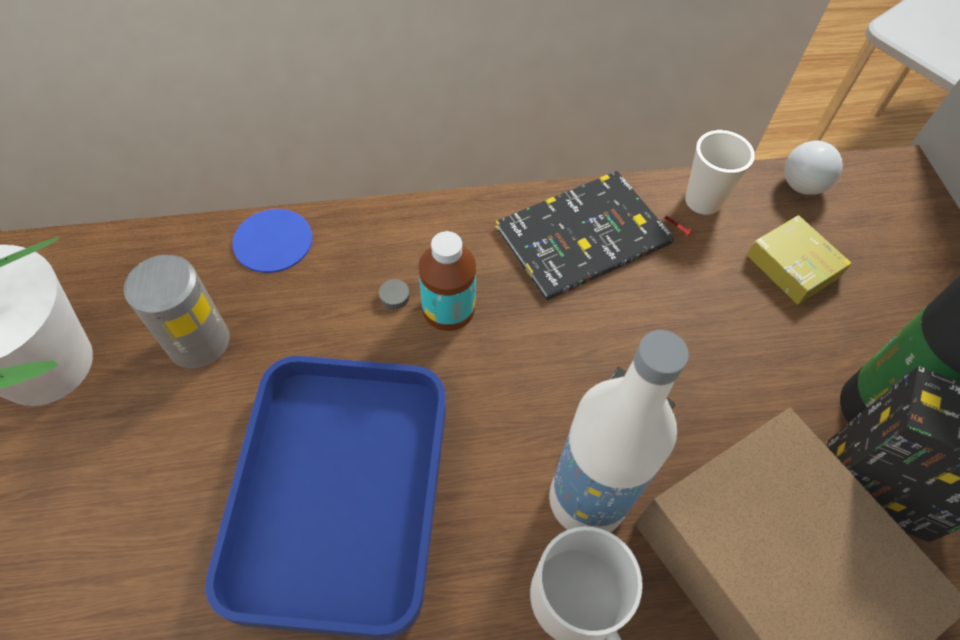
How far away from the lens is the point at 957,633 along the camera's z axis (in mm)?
631

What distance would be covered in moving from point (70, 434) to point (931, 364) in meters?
0.815

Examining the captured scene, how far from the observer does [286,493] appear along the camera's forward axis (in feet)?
2.232

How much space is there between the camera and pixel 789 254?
0.811 meters

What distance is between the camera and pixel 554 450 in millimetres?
712

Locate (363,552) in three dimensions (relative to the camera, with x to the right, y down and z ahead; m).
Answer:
(-0.108, 0.216, 0.653)

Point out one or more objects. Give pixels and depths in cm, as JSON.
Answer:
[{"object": "book", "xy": [583, 234], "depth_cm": 84.2}, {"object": "ball", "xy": [813, 167], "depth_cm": 84.7}]

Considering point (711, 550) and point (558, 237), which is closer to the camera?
point (711, 550)

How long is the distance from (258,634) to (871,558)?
528 mm

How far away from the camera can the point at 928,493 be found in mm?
608

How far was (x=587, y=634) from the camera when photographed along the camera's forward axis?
553 mm

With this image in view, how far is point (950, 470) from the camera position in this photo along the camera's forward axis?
569 millimetres

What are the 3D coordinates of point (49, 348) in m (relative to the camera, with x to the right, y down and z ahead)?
(-0.405, 0.027, 0.661)

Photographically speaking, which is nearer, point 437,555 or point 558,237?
point 437,555

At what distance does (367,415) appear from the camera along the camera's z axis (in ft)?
2.375

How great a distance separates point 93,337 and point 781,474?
71.4 centimetres

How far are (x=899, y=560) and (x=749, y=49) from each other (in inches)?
35.56

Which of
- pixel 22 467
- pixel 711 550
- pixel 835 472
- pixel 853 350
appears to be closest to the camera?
pixel 711 550
